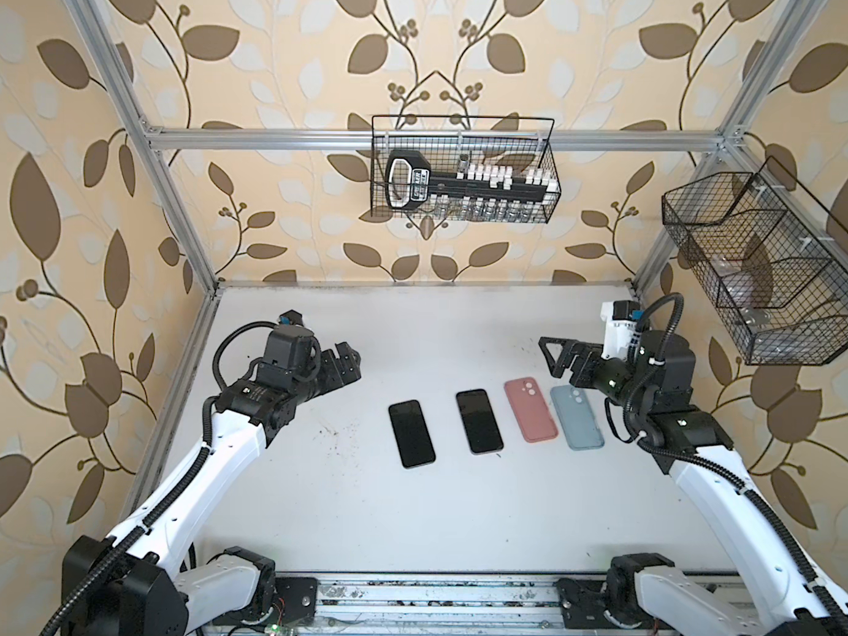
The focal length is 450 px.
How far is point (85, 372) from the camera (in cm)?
78.5
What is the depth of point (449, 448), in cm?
92.9
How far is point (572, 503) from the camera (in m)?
0.925
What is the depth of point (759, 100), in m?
0.849
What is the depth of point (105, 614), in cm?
42.1
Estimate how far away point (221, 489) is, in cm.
49.5
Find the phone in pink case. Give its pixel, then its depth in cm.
(482, 434), 94.7 cm
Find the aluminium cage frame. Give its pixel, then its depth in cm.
(154, 142), 93.8 cm
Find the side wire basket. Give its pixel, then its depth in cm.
(790, 287), 74.0 cm
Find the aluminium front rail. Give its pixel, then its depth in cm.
(363, 617), 74.1 cm
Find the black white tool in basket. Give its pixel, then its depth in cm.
(409, 182), 85.2 cm
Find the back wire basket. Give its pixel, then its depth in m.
(456, 167), 0.822 m
